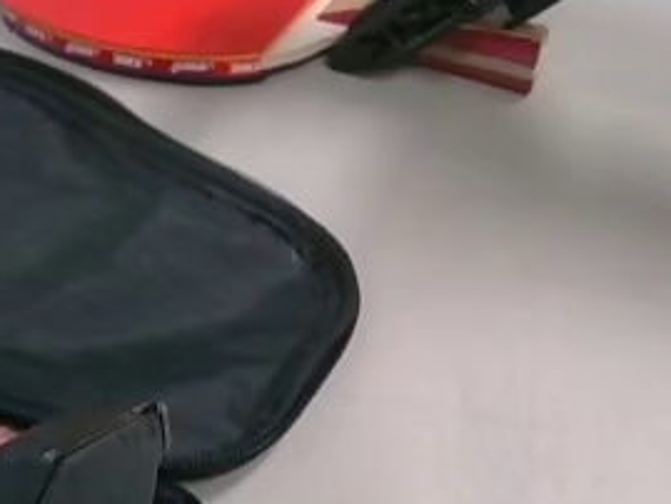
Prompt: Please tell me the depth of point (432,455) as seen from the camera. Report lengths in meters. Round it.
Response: Approximately 0.28 m.

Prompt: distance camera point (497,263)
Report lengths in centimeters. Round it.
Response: The depth is 35 cm.

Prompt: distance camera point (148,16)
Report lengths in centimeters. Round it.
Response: Depth: 47 cm.

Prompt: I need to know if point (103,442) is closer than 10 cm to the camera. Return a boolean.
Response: True

